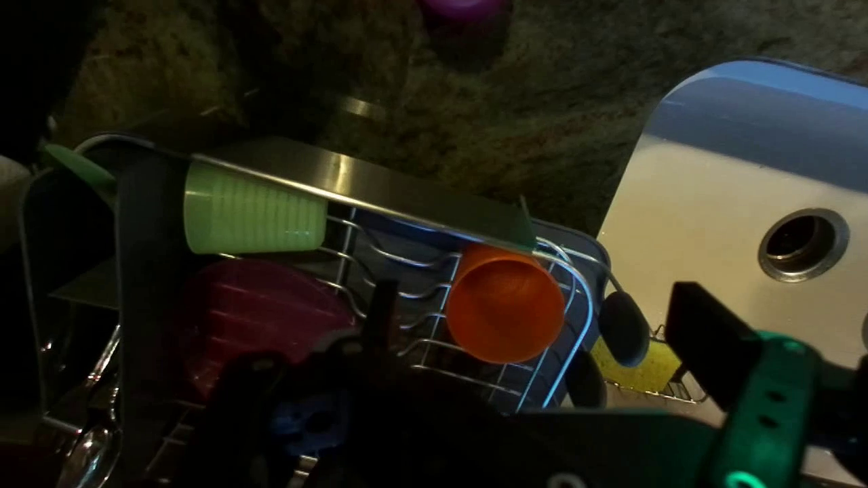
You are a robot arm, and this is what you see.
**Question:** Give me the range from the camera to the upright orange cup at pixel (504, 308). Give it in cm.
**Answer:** 36.2 centimetres

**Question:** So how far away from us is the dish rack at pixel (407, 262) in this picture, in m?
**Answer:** 0.429 metres

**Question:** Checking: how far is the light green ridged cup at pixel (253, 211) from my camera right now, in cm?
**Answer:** 32.5 centimetres

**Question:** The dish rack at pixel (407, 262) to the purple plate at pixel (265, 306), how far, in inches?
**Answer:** 5.1 inches

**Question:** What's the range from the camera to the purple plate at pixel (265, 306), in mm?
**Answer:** 433 millimetres

